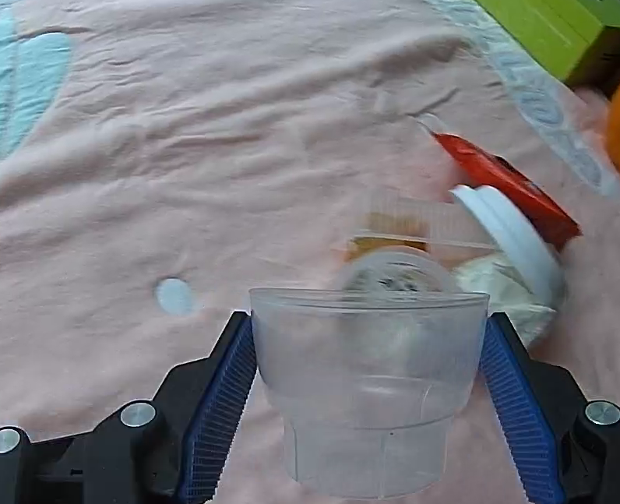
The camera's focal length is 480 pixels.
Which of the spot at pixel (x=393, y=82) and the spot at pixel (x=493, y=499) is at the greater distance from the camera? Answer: the spot at pixel (x=393, y=82)
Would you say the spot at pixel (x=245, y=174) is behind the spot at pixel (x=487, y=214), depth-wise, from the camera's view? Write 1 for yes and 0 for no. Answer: 1
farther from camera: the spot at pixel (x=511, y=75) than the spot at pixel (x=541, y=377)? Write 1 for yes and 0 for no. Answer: 1
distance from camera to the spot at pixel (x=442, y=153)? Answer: 33.7 cm
